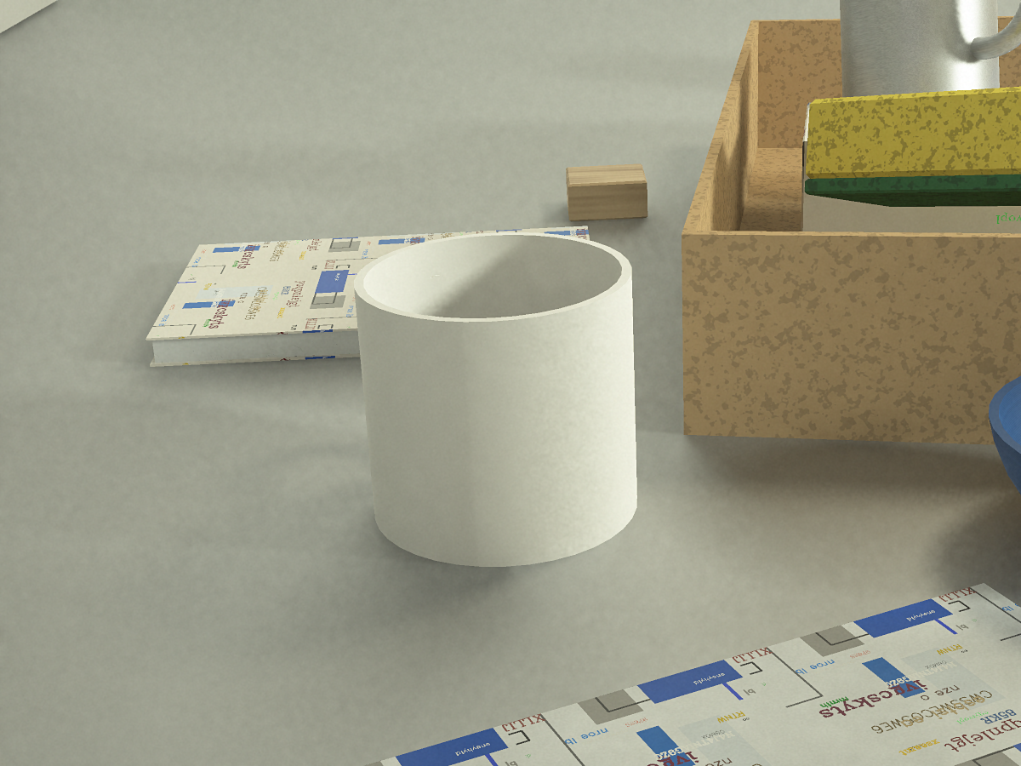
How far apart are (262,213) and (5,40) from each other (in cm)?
64.8

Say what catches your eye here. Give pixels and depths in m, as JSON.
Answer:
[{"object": "mug", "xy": [499, 396], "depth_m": 0.489}]

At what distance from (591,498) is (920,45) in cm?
33.2

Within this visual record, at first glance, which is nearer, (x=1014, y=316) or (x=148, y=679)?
(x=148, y=679)

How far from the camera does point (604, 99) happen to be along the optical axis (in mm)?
1101

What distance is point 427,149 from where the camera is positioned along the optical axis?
999 mm

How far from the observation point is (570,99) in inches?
43.54

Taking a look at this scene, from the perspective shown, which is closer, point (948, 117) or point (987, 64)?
point (948, 117)

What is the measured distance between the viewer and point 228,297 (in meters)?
0.723

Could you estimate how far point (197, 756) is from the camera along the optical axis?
42.6 cm

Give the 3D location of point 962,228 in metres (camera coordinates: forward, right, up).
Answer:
(0.708, 0.193, 0.066)

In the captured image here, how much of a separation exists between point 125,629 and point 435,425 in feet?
0.357

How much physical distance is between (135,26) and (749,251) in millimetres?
1017

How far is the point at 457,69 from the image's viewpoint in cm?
121.5

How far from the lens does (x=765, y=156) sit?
3.064 feet

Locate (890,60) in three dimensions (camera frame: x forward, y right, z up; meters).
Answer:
(0.744, 0.170, 0.145)

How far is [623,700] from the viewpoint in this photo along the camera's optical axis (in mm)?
439

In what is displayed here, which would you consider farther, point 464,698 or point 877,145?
point 877,145
